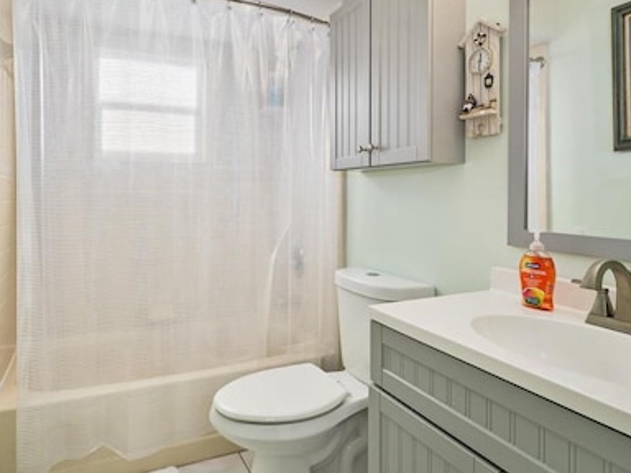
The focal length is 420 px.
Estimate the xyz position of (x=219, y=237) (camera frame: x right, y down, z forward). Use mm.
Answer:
(-427, -2, 1774)

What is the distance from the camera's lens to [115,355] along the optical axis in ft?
5.30

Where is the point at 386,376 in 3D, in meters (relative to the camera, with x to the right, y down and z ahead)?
(0.18, 0.37, 1.19)

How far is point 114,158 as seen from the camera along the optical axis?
1.53 m

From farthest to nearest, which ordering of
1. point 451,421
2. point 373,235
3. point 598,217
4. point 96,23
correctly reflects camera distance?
1. point 373,235
2. point 96,23
3. point 598,217
4. point 451,421

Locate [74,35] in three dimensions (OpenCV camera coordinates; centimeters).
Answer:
(-92, -77, 142)

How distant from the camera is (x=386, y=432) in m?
1.20

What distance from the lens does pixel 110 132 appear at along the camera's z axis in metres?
1.51

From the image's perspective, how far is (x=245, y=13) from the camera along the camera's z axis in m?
1.74

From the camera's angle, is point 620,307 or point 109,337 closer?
point 620,307

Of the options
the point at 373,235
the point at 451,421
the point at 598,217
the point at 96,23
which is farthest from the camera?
the point at 373,235

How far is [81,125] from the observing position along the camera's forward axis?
146 cm

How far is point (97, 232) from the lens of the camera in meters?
1.53

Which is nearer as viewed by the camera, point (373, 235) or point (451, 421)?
point (451, 421)

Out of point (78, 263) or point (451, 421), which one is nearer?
point (451, 421)

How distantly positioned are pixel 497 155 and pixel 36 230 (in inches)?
63.8

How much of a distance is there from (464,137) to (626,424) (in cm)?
101

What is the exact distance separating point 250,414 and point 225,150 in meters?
1.02

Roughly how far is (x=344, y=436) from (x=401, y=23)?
1.52 meters

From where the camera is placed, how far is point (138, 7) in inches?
59.7

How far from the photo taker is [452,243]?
1.58 metres

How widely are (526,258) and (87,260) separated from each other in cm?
148

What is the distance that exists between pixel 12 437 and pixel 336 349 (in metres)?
1.37
